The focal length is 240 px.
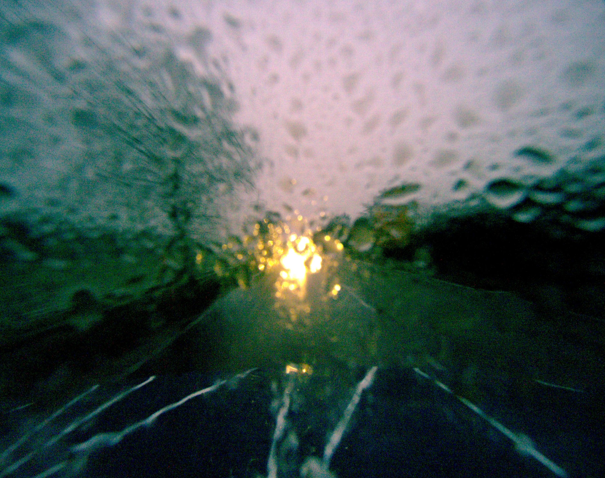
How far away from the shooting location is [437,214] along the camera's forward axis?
21.1 m

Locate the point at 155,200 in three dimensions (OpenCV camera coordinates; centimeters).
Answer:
(-669, -175, 1069)

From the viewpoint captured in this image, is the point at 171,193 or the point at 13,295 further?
the point at 13,295

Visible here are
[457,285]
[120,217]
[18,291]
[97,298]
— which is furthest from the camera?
[18,291]

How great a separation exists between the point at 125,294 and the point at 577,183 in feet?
88.1

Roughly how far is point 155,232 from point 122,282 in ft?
59.2

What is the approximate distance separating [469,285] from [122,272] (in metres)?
42.0

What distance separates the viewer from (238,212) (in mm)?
17206

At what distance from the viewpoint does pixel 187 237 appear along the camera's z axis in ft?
40.3

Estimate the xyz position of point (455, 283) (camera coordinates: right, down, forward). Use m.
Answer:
(5.78, 1.69, 9.13)

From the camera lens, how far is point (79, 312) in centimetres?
1117

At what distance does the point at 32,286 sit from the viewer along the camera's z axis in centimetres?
2209

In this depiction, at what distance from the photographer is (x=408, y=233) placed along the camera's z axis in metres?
22.2

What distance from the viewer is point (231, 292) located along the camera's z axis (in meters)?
8.92

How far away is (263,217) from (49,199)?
120ft

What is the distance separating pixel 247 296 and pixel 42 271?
175ft

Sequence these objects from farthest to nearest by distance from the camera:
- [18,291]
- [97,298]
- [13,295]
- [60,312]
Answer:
[18,291] > [13,295] > [97,298] > [60,312]

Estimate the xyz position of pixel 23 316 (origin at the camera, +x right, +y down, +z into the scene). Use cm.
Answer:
(-1475, 410, 1195)

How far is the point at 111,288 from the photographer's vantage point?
66.2 feet

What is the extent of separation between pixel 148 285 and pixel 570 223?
2827cm

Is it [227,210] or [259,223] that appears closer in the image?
[227,210]

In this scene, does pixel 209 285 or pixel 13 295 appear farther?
pixel 13 295

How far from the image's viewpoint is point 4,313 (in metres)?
12.4
